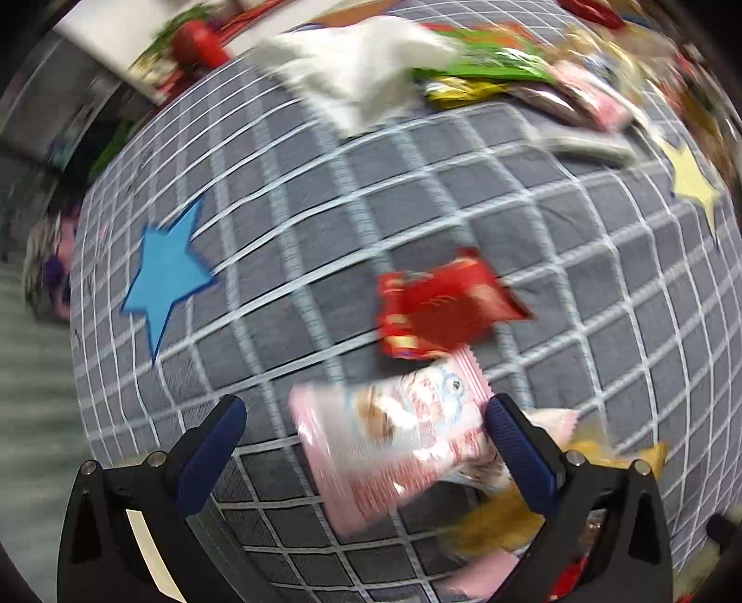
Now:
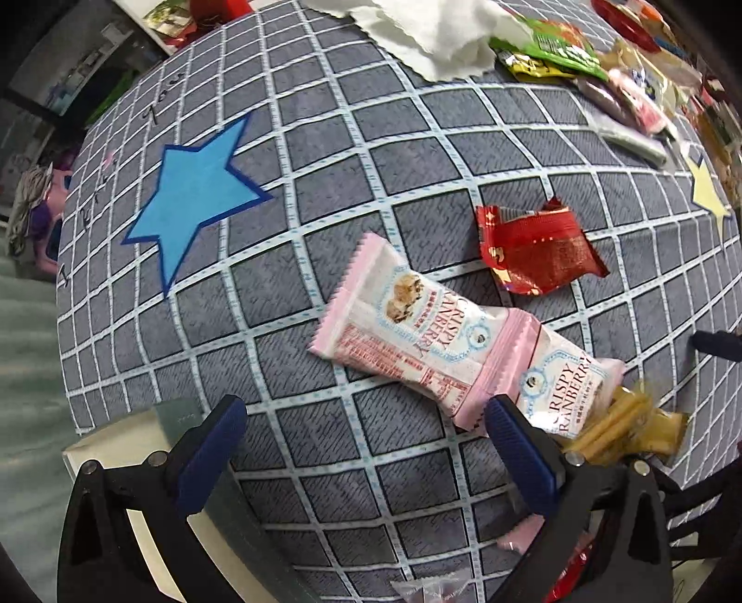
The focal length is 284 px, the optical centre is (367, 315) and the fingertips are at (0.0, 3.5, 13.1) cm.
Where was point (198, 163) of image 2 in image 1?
[167, 246]
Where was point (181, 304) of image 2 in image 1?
[165, 371]
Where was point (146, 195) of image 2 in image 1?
[133, 272]
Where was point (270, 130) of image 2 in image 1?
[215, 213]
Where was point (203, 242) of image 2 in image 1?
[176, 318]
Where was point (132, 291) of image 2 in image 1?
[130, 357]
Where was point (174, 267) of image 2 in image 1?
[157, 339]
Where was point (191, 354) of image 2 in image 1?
[177, 409]
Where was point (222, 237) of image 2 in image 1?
[189, 314]
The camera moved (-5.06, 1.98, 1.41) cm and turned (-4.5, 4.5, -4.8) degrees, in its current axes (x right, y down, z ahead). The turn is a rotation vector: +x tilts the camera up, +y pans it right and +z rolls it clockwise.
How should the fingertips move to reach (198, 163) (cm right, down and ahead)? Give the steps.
Match in image 1: (167, 246)
Lens distortion: too large to triangulate
Estimated depth ≈ 14.3 cm
Right of the camera ≈ -11.1 cm
Down from the camera ≈ -9.9 cm
Offset = (right, down, depth) - fingertips = (-11.1, -9.9, 14.3) - (0.0, 3.5, 13.1) = (-11.1, -13.4, 1.2) cm
Between the fingers? no
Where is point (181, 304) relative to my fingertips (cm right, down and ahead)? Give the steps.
Match in image 1: (165, 371)
Lens distortion: too large to triangulate
Estimated depth ≈ 13.8 cm
Right of the camera ≈ -10.7 cm
Down from the camera ≈ -0.6 cm
Offset = (right, down, depth) - fingertips = (-10.7, -0.6, 13.8) - (0.0, 3.5, 13.1) = (-10.7, -4.1, 0.7) cm
Between the fingers? no
